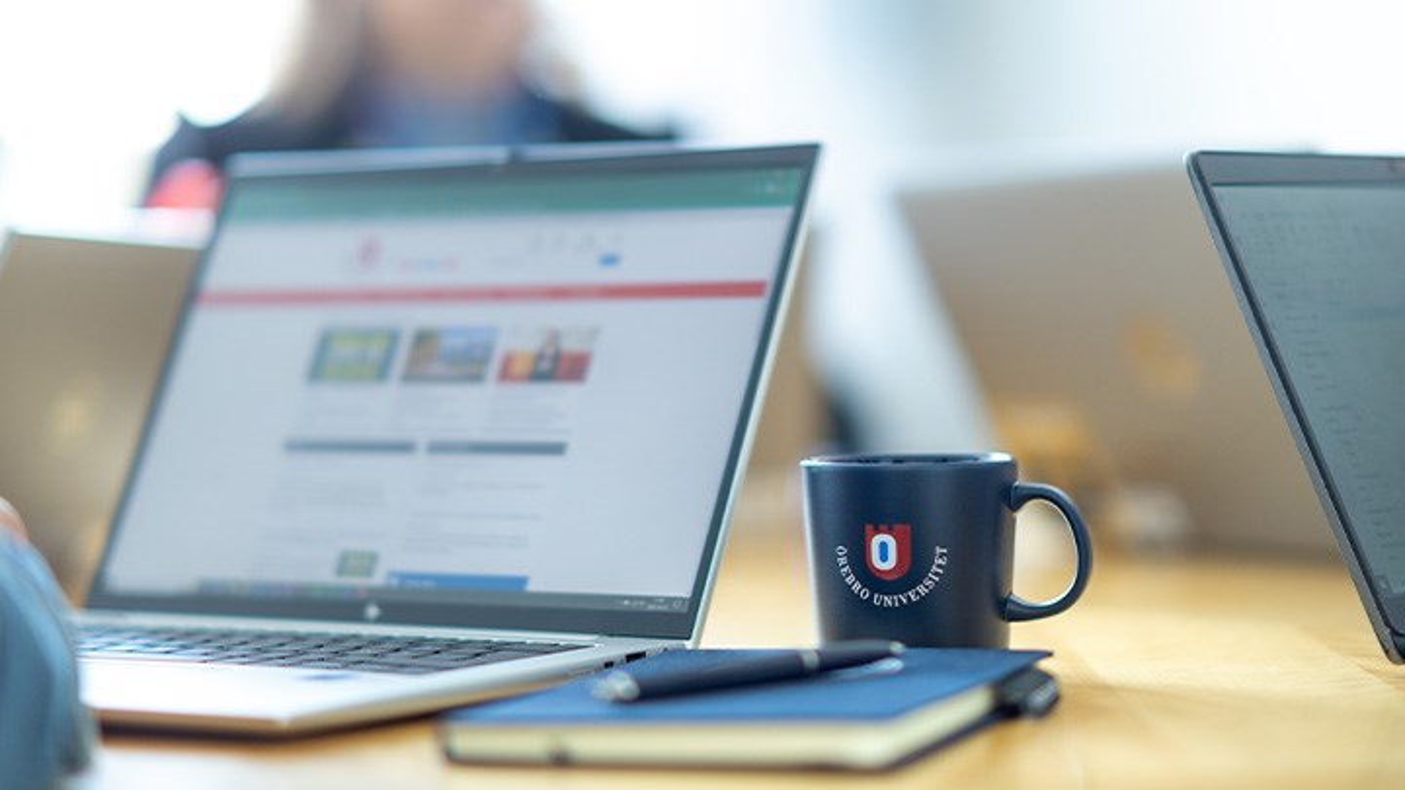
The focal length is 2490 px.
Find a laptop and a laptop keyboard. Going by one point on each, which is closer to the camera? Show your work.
Laptop: at (443, 432), depth ≈ 114.6 cm
Laptop keyboard: at (309, 650), depth ≈ 103.3 cm
Compare the depths: 103.3 < 114.6
Closer to the camera: laptop keyboard
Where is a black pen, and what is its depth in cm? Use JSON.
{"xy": [742, 671], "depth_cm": 86.6}
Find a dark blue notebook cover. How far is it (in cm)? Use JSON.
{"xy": [767, 701], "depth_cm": 84.1}
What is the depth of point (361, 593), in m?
1.122
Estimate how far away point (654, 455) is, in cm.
108.7
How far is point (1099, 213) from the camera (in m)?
1.404
